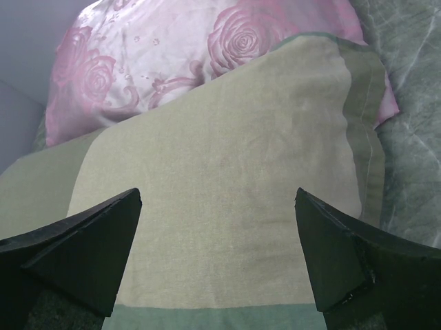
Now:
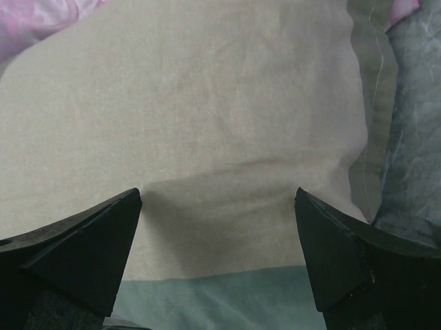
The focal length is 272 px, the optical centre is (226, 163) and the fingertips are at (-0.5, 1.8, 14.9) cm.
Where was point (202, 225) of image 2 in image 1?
[233, 265]
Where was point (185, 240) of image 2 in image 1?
[219, 277]
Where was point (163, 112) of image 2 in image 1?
[209, 182]
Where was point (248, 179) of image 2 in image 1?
[267, 233]
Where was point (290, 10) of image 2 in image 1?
[300, 116]
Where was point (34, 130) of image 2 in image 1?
[113, 189]
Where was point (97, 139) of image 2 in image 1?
[161, 198]
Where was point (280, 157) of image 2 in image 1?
[291, 219]
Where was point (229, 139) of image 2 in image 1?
[255, 204]
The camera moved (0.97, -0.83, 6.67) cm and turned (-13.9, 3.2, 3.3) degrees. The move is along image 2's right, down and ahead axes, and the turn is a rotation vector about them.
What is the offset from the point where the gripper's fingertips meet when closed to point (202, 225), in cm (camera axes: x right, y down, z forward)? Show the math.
Same point in image 1: (233, 265)
Lens distortion: small
With the camera's turn undone = (233, 265) rotated by (13.9, -3.2, -3.3) degrees = (221, 195)
Shift in y = 195 - 225 = -30 px
Pixels from centre = 195 - 163 = 32 px
Depth = (focal length × move down - pixels from centre × move ahead) / shift = (272 × (-0.83) - 32 × 6.67) / (-30) = (-225.76 - 213.44) / (-30) = -439.2 / (-30) = 14.6 cm
Right of the camera = (x - centre x) × depth / focal length = (202 - 226) × 14.6 / 272 = -1.3 cm
Down from the camera = (y - centre y) × depth / focal length = (225 - 163) × 14.6 / 272 = 3.3 cm
From the fingertips = (right, down, depth) - fingertips = (-1.3, 3.3, 14.6) - (-0.5, 1.8, 14.9) = (-0.8, 1.5, -0.3) cm
Between the fingers? yes
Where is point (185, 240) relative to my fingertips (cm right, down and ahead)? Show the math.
Same point in image 1: (219, 277)
Lens distortion: small
With the camera's turn undone = (219, 277) rotated by (13.9, -3.2, -3.3) degrees = (209, 206)
Shift in y = 206 - 240 = -34 px
Pixels from centre = 206 - 163 = 43 px
Depth = (focal length × move down - pixels from centre × move ahead) / shift = (272 × (-0.83) - 43 × 6.67) / (-34) = (-225.76 - 286.81) / (-34) = -512.57 / (-34) = 15.1 cm
Right of the camera = (x - centre x) × depth / focal length = (185 - 226) × 15.1 / 272 = -2.3 cm
Down from the camera = (y - centre y) × depth / focal length = (240 - 163) × 15.1 / 272 = 4.3 cm
From the fingertips = (right, down, depth) - fingertips = (-2.3, 4.3, 15.1) - (-0.5, 1.8, 14.9) = (-1.8, 2.5, 0.2) cm
Between the fingers? maybe
